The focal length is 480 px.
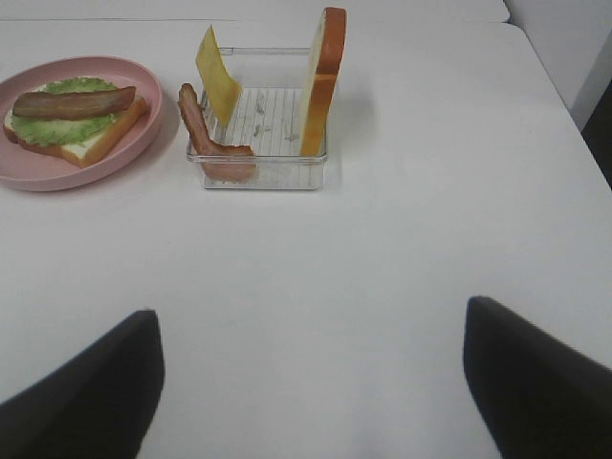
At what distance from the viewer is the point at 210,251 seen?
431mm

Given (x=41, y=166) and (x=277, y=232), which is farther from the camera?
(x=41, y=166)

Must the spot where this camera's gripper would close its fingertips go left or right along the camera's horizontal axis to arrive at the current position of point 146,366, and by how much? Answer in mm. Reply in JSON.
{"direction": "left", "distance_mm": 36}

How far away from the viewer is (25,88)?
56.2cm

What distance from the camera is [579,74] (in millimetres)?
539

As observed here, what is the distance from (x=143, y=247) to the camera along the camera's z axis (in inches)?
17.13

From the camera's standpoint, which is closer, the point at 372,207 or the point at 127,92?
the point at 372,207

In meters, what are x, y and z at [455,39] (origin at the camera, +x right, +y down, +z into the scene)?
(0.204, -0.235, 0.657)

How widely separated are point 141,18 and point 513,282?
0.610m

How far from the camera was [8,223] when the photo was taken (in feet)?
1.491

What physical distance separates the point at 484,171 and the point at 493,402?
0.420 m

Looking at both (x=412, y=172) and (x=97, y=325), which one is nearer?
(x=97, y=325)

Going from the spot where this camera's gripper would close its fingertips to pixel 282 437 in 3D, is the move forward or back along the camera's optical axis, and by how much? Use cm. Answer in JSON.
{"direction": "forward", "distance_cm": 20.7}

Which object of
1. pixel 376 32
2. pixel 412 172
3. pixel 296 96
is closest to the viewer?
pixel 412 172

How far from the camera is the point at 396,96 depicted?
57.7cm

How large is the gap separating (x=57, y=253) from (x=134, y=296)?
90 mm

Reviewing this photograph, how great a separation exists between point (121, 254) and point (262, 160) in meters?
0.152

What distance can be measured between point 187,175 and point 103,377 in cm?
41.9

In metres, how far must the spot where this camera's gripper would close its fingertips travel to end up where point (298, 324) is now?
0.269

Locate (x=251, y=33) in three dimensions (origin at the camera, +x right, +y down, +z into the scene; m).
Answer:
(-0.077, -0.248, 0.671)

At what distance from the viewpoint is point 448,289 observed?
0.402 meters

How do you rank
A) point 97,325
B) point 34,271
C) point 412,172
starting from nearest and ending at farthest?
point 97,325
point 34,271
point 412,172

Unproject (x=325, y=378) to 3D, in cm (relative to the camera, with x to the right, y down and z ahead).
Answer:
(1.4, 12.3, 35.4)

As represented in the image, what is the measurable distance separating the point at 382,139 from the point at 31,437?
0.489m

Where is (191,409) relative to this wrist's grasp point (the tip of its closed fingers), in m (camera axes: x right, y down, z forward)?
(-0.081, 0.109, 0.220)

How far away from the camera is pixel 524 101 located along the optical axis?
568mm

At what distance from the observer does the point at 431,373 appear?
355 millimetres
